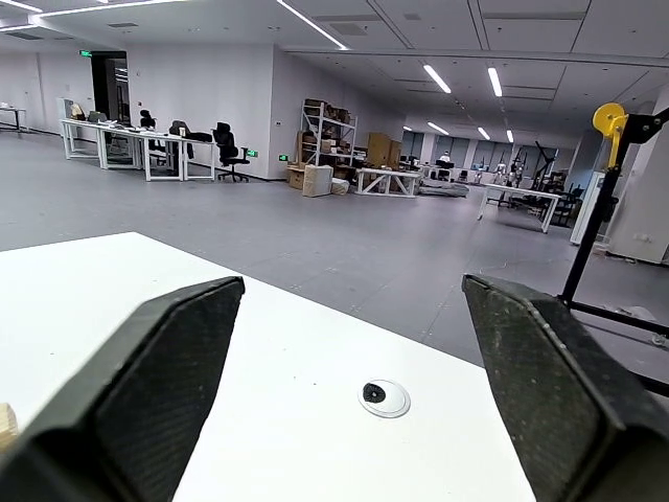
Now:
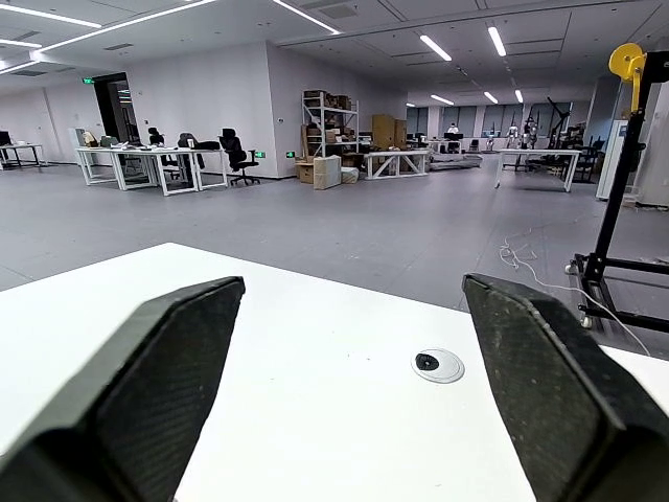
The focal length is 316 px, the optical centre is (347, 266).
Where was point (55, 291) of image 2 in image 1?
[0, 269]
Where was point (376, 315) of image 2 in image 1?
[334, 337]
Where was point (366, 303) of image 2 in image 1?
[326, 324]
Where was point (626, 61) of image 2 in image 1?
[609, 119]
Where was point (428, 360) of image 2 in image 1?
[375, 391]
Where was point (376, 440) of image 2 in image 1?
[306, 475]
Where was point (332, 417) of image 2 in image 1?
[266, 445]
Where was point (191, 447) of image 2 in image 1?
on the gripper
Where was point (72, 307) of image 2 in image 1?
[13, 290]
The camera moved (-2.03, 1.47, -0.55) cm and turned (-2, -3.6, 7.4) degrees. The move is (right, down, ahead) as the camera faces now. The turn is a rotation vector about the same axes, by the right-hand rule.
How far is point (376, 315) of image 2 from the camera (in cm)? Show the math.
In image 1: (334, 337)
Lens distortion: small
Without the rotation = (334, 337) rotated by (2, 3.6, -7.4) degrees = (362, 325)
Shift in x = 362 - 376 = -14 px
Pixels from centre = 362 - 347 = 15 px
Depth = (focal length · move right - pixels from centre · move ahead) / shift = (316 · (-2.03) - 15 · (-0.55)) / (-14) = (-641.48 - (-8.25)) / (-14) = -633.23 / (-14) = 45.2 cm
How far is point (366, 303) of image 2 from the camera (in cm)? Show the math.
In image 1: (326, 324)
Lens distortion: small
Without the rotation = (326, 324) rotated by (2, 3.6, -7.4) degrees = (353, 314)
Shift in x = 353 - 366 = -13 px
Pixels from centre = 353 - 347 = 6 px
Depth = (focal length · move right - pixels from centre · move ahead) / shift = (316 · (-2.03) - 6 · (-0.55)) / (-13) = (-641.48 - (-3.3)) / (-13) = -638.18 / (-13) = 49.1 cm
